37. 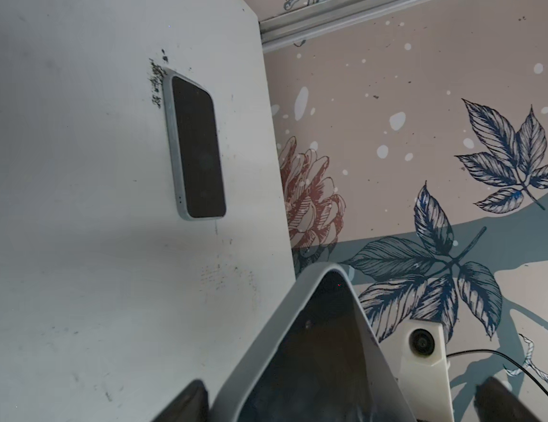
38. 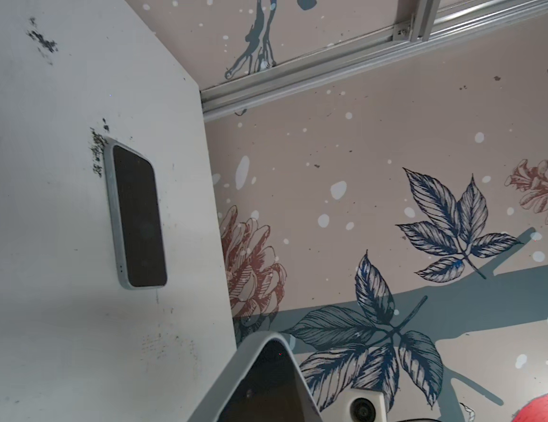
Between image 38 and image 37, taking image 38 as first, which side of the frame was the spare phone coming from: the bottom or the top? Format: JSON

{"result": "the bottom"}

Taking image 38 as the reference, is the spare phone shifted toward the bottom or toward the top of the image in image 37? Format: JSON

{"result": "toward the top"}

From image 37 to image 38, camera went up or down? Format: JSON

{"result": "up"}

